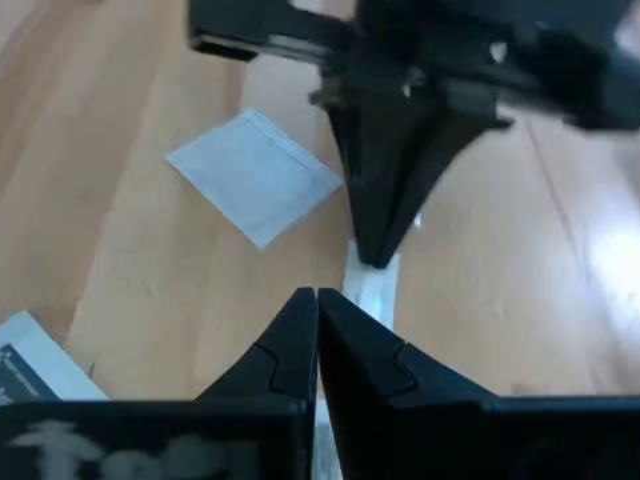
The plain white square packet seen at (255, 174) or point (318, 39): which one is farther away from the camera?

The plain white square packet seen at (255, 174).

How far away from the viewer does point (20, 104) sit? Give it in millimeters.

193 mm.

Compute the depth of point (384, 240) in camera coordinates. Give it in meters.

0.19 m.

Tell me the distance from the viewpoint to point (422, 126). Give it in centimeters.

17 cm.

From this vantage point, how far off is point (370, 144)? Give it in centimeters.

17 cm.

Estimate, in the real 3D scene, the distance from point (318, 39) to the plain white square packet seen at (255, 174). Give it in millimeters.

73 mm.

